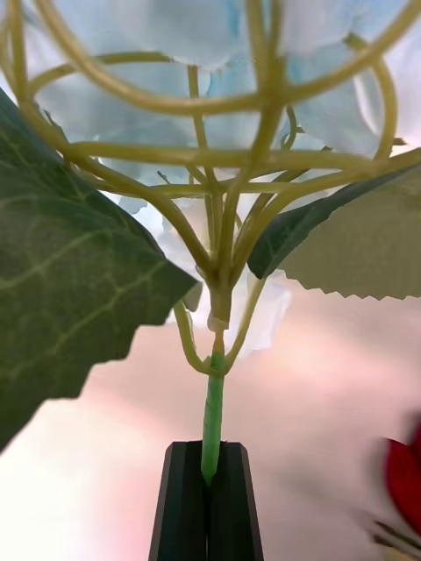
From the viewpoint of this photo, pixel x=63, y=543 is twenty centimetres away.
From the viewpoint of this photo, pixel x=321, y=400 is eighteen centimetres away.
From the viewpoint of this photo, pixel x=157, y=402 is nineteen centimetres away.
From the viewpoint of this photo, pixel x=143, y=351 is nineteen centimetres away.
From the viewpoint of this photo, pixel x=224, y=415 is eighteen centimetres away.
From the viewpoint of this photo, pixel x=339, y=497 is eighteen centimetres away.
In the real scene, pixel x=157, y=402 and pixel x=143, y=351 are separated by three centimetres, point to point.
